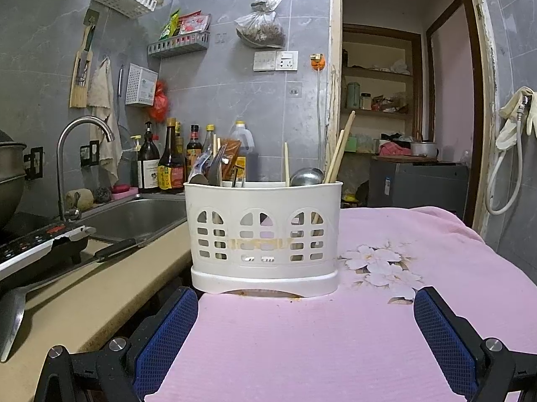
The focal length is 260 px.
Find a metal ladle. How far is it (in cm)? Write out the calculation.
Position in the image: (306, 176)
Edges: (290, 178), (323, 175)
Size in pixels = sqrt((323 - 290)^2 + (178 - 175)^2) = 33 px
True size: about 4.3 cm
Distance = focal length * true size / size in pixels = 260 * 4.3 / 33 = 33.9 cm
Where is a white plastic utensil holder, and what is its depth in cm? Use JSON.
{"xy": [264, 235], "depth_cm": 27.2}
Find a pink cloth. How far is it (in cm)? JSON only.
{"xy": [323, 373], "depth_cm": 17.7}
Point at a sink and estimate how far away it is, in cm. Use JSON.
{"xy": [134, 218], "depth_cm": 72.3}
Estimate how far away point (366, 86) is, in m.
2.084
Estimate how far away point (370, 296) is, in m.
0.289
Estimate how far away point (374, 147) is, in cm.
209.7
